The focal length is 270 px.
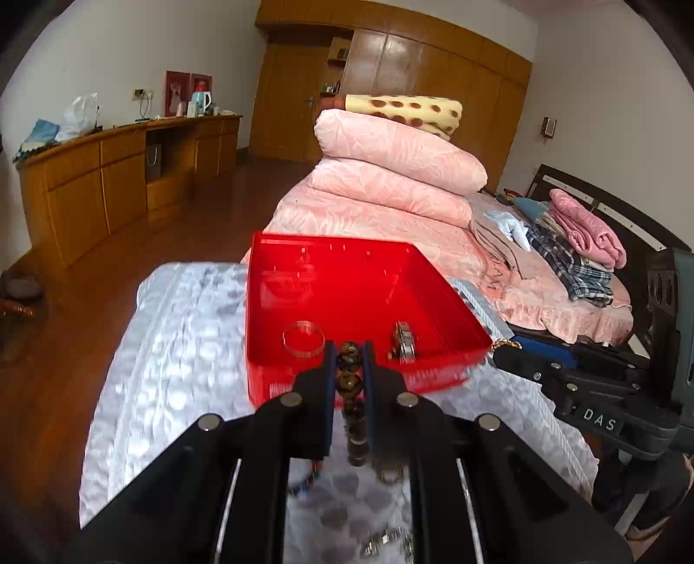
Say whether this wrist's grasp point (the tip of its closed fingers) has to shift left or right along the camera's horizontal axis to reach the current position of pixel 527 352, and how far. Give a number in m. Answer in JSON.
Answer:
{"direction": "right", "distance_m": 0.121}

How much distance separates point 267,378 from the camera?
7.20 inches

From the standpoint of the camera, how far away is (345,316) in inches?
13.73

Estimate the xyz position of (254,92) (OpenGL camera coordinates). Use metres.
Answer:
(-1.415, 2.877, -3.033)

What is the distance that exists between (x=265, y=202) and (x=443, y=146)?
153.2 centimetres

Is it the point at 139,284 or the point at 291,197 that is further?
the point at 139,284

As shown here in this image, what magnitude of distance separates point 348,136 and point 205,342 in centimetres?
80.4

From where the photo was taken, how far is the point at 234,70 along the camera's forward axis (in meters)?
2.283

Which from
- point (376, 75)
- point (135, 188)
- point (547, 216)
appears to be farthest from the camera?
point (376, 75)

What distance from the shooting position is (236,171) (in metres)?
2.606

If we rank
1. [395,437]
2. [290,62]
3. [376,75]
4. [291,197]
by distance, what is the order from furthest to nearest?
[290,62] > [376,75] > [291,197] > [395,437]

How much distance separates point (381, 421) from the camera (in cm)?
7.1

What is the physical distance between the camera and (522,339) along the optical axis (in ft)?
0.575

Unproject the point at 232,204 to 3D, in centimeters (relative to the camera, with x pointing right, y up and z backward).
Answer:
(-88.7, 61.6, -183.3)

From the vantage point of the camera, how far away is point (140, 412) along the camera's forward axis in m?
0.168

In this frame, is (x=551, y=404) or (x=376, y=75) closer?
(x=551, y=404)

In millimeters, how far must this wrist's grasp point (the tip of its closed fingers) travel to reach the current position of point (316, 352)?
163

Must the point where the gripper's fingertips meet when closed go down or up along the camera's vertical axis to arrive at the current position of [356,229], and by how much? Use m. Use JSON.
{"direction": "up", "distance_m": 0.200}

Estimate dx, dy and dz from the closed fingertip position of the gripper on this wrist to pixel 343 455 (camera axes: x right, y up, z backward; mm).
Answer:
(-5, -113, -68)

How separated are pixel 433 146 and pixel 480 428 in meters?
0.961

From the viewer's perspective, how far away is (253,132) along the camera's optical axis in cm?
341.3

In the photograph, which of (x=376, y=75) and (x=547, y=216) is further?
(x=376, y=75)

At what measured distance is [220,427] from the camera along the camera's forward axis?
6.2 cm

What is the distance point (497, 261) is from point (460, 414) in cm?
74.0

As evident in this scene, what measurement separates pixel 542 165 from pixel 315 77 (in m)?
3.135

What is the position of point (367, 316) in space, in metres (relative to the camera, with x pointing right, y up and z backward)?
(0.025, -0.042, -0.359)

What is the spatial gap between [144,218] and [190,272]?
5.152 ft
